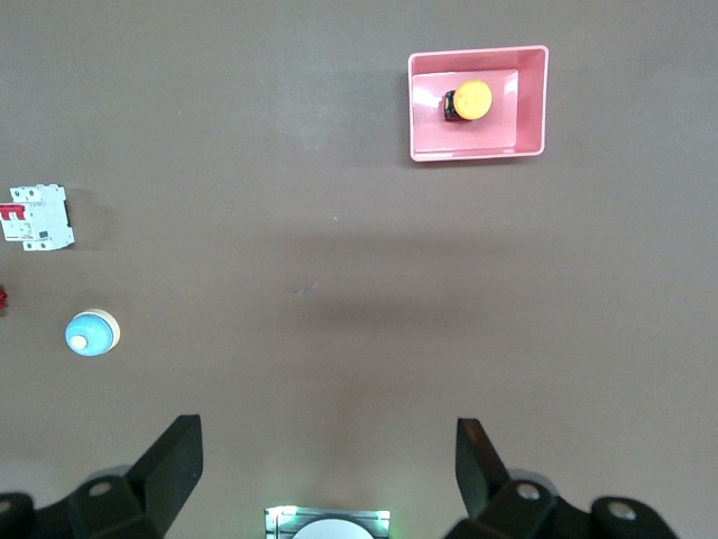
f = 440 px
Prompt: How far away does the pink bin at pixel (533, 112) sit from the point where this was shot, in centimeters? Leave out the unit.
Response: 48.0

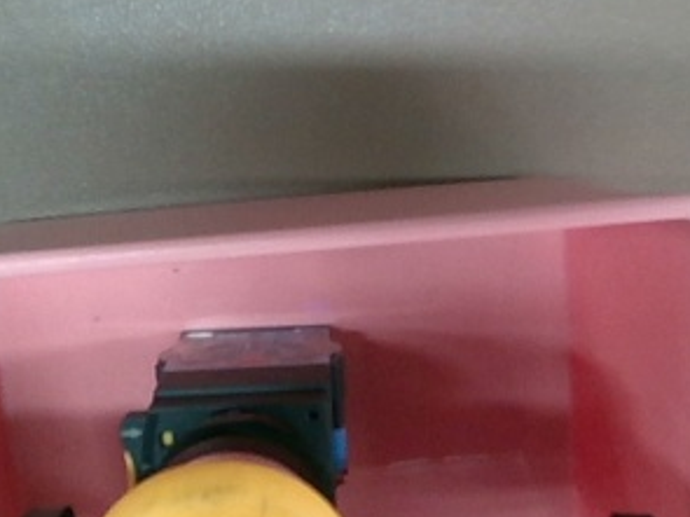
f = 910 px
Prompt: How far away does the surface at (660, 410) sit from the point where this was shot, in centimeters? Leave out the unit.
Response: 15.8

